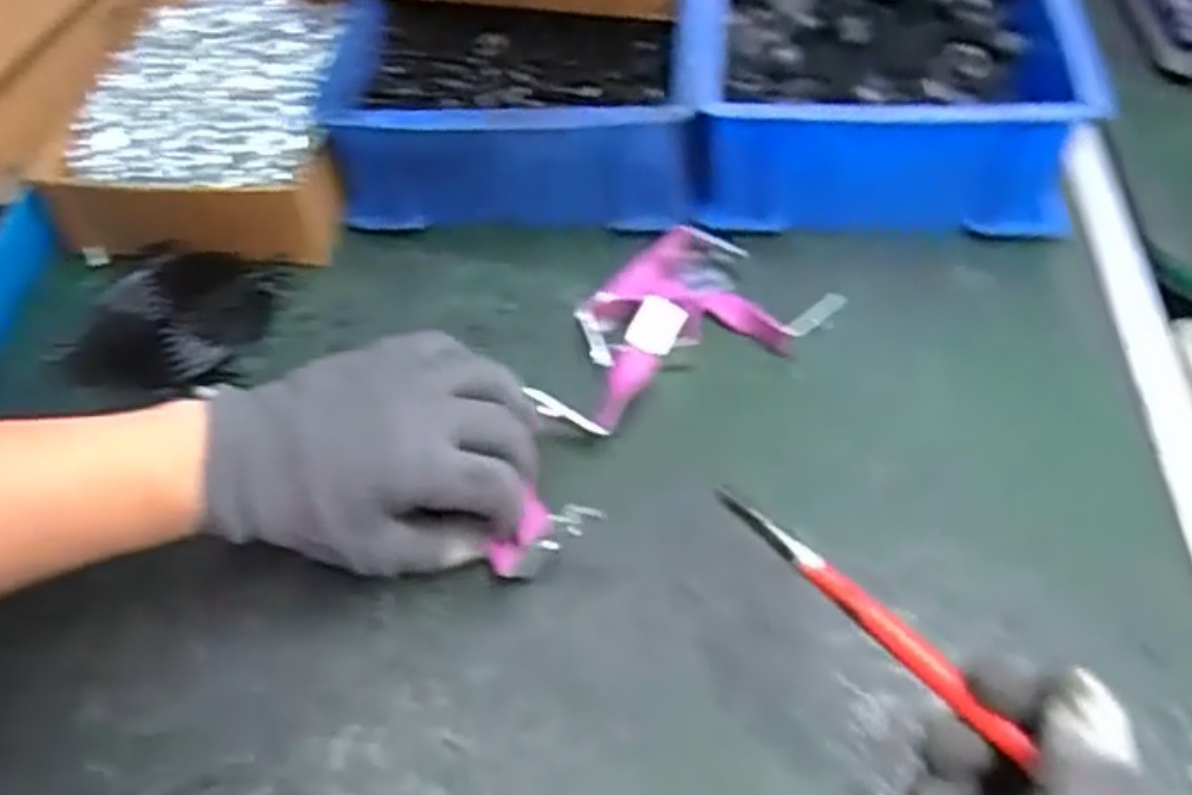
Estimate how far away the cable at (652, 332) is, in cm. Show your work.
Edges: (564, 425), (837, 295)
Real size ≈ 15.3 cm
Apparent size = sqrt((837 - 564)^2 + (425 - 295)^2) = 302 px
Focal length ≈ 1070 px
Depth = focal length * real size / apparent size = 1070 * 15.3 / 302 = 54.2 cm
